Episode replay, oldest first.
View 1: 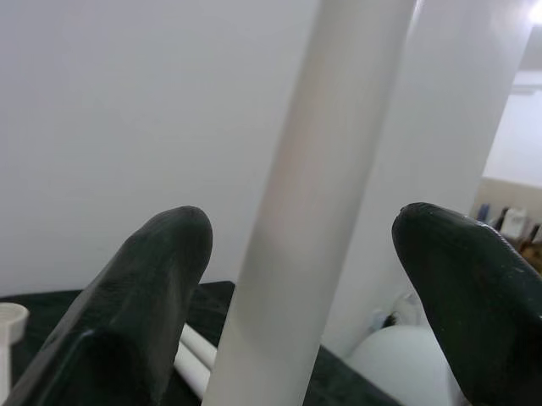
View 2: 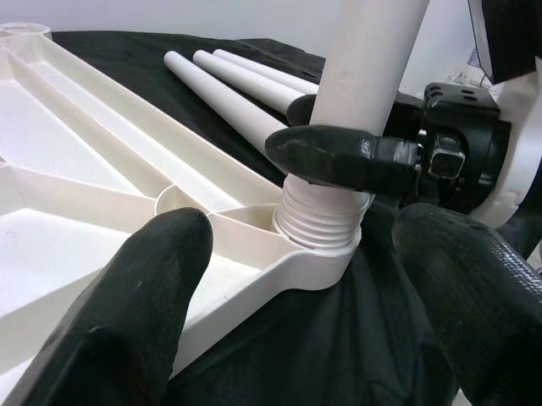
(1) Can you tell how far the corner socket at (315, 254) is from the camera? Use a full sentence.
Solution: The picture puts the corner socket at (315, 254) at a depth of 18.8 cm.
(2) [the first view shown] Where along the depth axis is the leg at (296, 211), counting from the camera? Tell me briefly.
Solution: The depth of the leg at (296, 211) is 9.9 cm.
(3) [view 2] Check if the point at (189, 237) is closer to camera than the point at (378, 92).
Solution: yes
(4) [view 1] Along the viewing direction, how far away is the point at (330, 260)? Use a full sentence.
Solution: The distance between the lens and the point at (330, 260) is 10.2 cm.
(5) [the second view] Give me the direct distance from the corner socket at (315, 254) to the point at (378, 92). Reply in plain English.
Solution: Straight-line distance, the corner socket at (315, 254) to the point at (378, 92): 8.9 cm.
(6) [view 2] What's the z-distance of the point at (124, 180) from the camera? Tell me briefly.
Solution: The depth at the point at (124, 180) is 24.5 cm.
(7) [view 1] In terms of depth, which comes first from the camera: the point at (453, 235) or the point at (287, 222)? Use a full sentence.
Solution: Of the point at (287, 222) and the point at (453, 235), the one nearer the lens is the point at (453, 235).
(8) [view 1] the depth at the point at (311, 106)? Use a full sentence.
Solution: Measured from the camera, the point at (311, 106) is 10.1 cm away.
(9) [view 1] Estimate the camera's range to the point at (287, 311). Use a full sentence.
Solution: The point at (287, 311) appears at a camera distance of 9.8 cm.
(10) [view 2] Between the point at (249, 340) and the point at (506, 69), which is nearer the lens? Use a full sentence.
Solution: Weighing the point at (506, 69) against the point at (249, 340) for camera distance, the nearer is the point at (506, 69).
